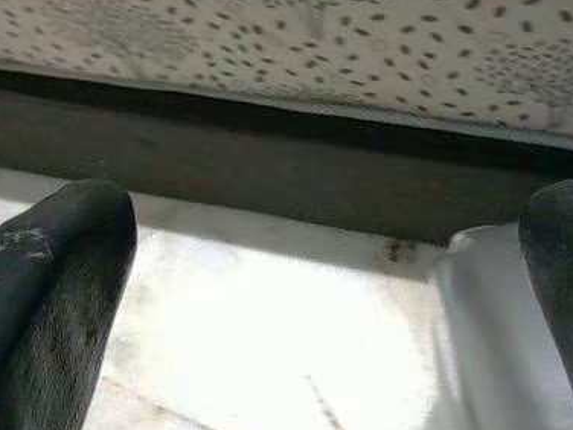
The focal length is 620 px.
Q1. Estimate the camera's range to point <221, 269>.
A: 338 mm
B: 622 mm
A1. B

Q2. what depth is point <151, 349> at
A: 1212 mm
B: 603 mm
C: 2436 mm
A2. B

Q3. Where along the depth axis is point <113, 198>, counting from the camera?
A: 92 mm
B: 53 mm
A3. A

